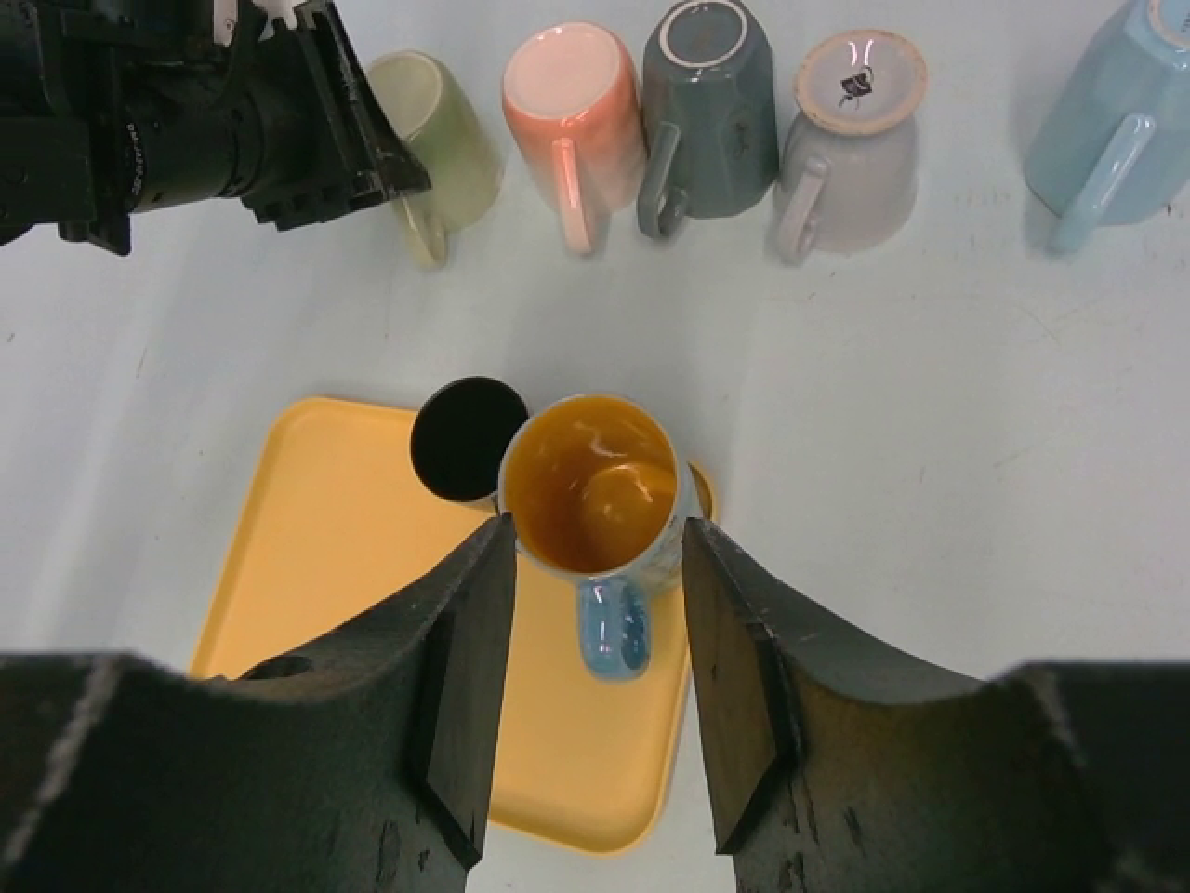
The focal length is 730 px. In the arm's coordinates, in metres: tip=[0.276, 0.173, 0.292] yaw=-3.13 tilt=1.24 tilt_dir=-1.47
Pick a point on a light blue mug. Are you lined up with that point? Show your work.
Light blue mug: at (1125, 103)
Going straight down, the gripper lands at: (728, 645)
Error right in the image ≈ 0.215 m
Error up in the image ≈ 0.244 m
Image right, in the arm's axes = (cos(yaw), sin(yaw)) = (cos(-3.13), sin(-3.13)) = (-1.000, -0.012)
Image up, in the arm's axes = (-sin(yaw), cos(yaw)) = (0.012, -1.000)
Move = error right * image right + error up * image up = 0.215 * (-1.000, -0.012) + 0.244 * (0.012, -1.000) = (-0.212, -0.247) m
Goal = tip + move = (0.276, 0.173) + (-0.212, -0.247) = (0.064, -0.074) m
Length of the move = sqrt((-0.212)^2 + (-0.247)^2) = 0.326 m
Lined up (within 0.02 m)? 0.326 >= 0.02, so no
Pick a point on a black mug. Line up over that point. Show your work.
Black mug: at (465, 438)
Going straight down, the gripper lands at: (728, 645)
Error right in the image ≈ -0.131 m
Error up in the image ≈ 0.108 m
Image right, in the arm's axes = (cos(yaw), sin(yaw)) = (cos(-3.13), sin(-3.13)) = (-1.000, -0.012)
Image up, in the arm's axes = (-sin(yaw), cos(yaw)) = (0.012, -1.000)
Move = error right * image right + error up * image up = -0.131 * (-1.000, -0.012) + 0.108 * (0.012, -1.000) = (0.132, -0.106) m
Goal = tip + move = (0.276, 0.173) + (0.132, -0.106) = (0.408, 0.067) m
Length of the move = sqrt(0.132^2 + (-0.106)^2) = 0.169 m
Lined up before moving (within 0.02 m)? 0.169 >= 0.02, so no
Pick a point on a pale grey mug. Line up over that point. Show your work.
Pale grey mug: at (856, 119)
Going straight down, the gripper lands at: (728, 645)
Error right in the image ≈ 0.090 m
Error up in the image ≈ 0.253 m
Image right, in the arm's axes = (cos(yaw), sin(yaw)) = (cos(-3.13), sin(-3.13)) = (-1.000, -0.012)
Image up, in the arm's axes = (-sin(yaw), cos(yaw)) = (0.012, -1.000)
Move = error right * image right + error up * image up = 0.090 * (-1.000, -0.012) + 0.253 * (0.012, -1.000) = (-0.087, -0.254) m
Goal = tip + move = (0.276, 0.173) + (-0.087, -0.254) = (0.189, -0.081) m
Length of the move = sqrt((-0.087)^2 + (-0.254)^2) = 0.268 m
Lined up before moving (within 0.02 m)? 0.268 >= 0.02, so no
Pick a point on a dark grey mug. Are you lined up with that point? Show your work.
Dark grey mug: at (714, 84)
Going straight down, the gripper lands at: (728, 645)
Error right in the image ≈ 0.020 m
Error up in the image ≈ 0.277 m
Image right, in the arm's axes = (cos(yaw), sin(yaw)) = (cos(-3.13), sin(-3.13)) = (-1.000, -0.012)
Image up, in the arm's axes = (-sin(yaw), cos(yaw)) = (0.012, -1.000)
Move = error right * image right + error up * image up = 0.020 * (-1.000, -0.012) + 0.277 * (0.012, -1.000) = (-0.017, -0.277) m
Goal = tip + move = (0.276, 0.173) + (-0.017, -0.277) = (0.259, -0.104) m
Length of the move = sqrt((-0.017)^2 + (-0.277)^2) = 0.278 m
Lined up (within 0.02 m)? 0.278 >= 0.02, so no
